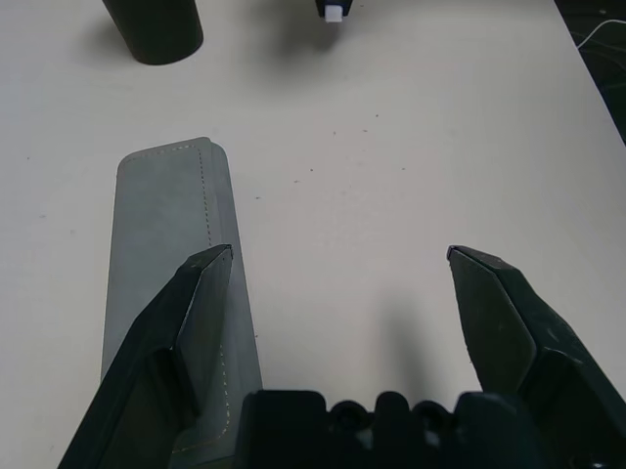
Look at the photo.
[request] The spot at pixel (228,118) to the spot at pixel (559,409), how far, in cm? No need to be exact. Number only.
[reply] 24
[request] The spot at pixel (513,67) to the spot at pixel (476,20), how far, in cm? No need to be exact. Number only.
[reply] 7
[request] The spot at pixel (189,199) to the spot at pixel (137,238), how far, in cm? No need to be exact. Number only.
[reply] 3
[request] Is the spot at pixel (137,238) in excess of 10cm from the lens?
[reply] yes
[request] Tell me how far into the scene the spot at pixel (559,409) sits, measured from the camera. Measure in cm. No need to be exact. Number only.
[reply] 7
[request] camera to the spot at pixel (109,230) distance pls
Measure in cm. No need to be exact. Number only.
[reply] 21
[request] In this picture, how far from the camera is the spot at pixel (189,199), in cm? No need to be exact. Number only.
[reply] 19
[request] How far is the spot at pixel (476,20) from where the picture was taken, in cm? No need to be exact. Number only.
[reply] 30
